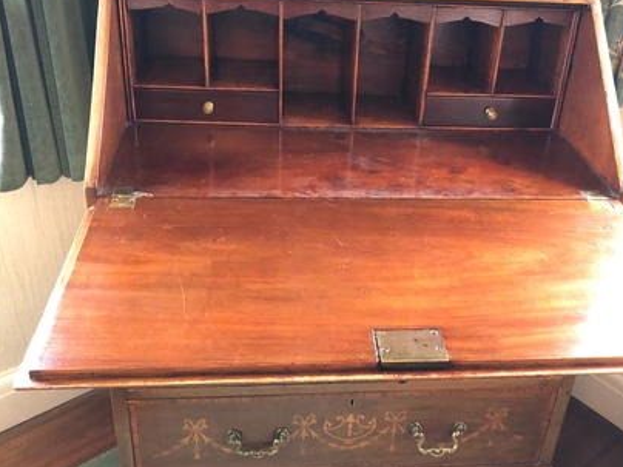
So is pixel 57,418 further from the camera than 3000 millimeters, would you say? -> no
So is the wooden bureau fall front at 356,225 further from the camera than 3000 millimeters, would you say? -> no
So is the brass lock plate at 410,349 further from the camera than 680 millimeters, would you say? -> yes
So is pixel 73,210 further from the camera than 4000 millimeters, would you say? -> no
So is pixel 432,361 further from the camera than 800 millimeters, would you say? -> yes
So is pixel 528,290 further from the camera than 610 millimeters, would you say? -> yes
